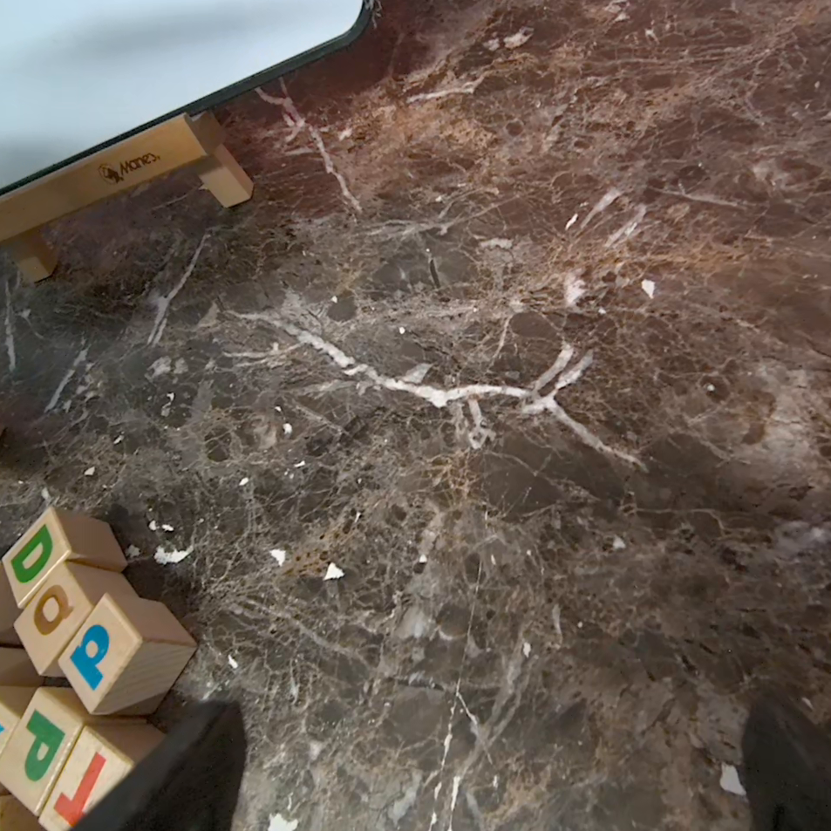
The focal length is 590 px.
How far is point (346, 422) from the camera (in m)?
0.26
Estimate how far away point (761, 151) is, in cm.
24.5
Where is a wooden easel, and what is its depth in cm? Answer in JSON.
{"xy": [177, 145], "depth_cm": 30.2}
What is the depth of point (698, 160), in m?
0.25
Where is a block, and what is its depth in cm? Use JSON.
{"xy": [131, 650], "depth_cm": 21.4}
